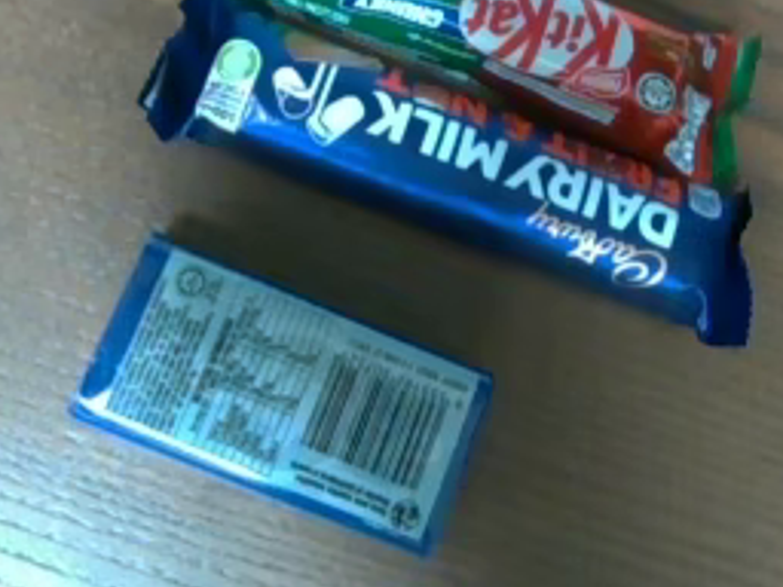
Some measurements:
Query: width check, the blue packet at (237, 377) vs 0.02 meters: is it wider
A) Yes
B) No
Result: A) Yes
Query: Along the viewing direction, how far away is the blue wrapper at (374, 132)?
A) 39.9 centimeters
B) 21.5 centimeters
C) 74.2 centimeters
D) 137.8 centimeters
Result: B) 21.5 centimeters
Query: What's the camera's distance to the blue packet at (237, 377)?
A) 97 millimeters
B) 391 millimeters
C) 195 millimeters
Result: C) 195 millimeters
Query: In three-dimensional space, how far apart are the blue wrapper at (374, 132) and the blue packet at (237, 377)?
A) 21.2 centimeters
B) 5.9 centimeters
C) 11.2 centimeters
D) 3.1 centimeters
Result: B) 5.9 centimeters
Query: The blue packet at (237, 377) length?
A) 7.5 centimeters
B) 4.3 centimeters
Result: A) 7.5 centimeters
